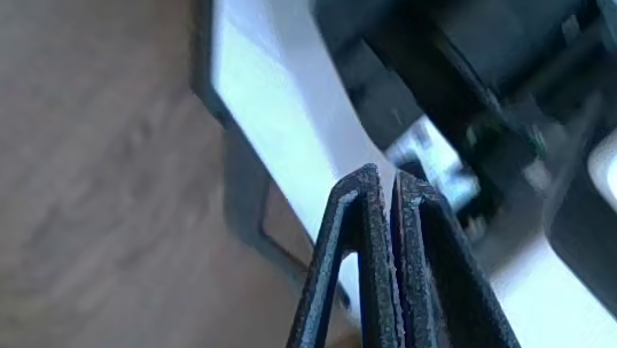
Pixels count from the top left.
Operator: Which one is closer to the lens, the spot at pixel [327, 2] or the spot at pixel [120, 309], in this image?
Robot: The spot at pixel [327, 2].
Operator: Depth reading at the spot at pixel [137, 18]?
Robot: 77 cm.
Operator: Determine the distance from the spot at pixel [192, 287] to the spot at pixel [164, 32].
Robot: 33 cm.
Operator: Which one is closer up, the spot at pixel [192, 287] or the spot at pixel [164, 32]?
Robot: The spot at pixel [164, 32].
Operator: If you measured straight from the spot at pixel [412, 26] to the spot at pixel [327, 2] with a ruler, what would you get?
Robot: 11 cm.
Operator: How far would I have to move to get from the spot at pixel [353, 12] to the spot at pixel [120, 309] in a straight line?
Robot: 55 cm.
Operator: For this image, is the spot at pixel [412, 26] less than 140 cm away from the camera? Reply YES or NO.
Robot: YES.
